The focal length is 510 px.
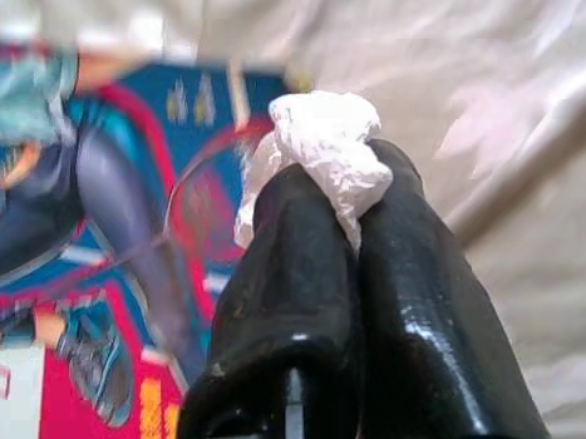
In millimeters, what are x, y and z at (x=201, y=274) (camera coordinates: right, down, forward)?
(-31, 19, 175)

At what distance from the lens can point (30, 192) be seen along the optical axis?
195 millimetres

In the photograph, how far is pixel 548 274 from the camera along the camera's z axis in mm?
171

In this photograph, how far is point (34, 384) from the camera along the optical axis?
6.97 inches

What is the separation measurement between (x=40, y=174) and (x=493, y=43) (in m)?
0.181

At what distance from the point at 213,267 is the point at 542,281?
0.373 feet

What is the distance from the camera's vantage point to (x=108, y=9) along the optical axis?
22.4 cm

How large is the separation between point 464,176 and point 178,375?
0.121 m

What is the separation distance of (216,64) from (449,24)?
94mm

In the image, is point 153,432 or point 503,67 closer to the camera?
point 153,432

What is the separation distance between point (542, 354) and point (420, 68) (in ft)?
0.376

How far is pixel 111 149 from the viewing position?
19.3cm

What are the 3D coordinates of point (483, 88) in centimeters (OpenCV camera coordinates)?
(7.4, -5.0, 18.9)

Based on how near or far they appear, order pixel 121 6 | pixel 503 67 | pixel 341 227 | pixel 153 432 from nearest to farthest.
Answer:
1. pixel 341 227
2. pixel 153 432
3. pixel 503 67
4. pixel 121 6

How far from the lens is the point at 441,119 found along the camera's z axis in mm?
188

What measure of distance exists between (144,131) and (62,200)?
0.039 metres

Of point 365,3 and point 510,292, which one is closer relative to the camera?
point 510,292

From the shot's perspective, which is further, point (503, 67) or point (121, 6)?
point (121, 6)

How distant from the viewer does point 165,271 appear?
17.8 centimetres

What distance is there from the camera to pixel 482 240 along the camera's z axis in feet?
0.575

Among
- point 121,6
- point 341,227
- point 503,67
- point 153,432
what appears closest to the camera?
point 341,227

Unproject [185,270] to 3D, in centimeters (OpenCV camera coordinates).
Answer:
(-3.6, 1.7, 17.6)

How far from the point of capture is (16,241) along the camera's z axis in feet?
0.627
